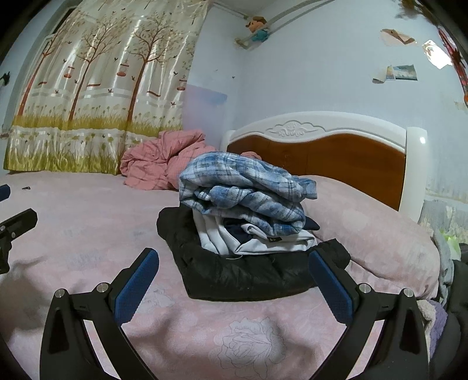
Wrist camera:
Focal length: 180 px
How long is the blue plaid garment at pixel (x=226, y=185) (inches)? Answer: around 7.3 inches
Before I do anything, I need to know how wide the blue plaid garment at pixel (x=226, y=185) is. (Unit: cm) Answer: around 8.8 centimeters
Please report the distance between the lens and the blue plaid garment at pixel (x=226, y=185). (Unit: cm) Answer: around 24.0 centimeters
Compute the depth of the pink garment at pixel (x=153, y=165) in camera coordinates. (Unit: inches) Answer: around 37.6 inches
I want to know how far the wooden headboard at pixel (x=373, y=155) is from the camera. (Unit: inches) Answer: around 22.3 inches
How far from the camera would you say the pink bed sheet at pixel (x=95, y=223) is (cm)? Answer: around 35.9 centimeters
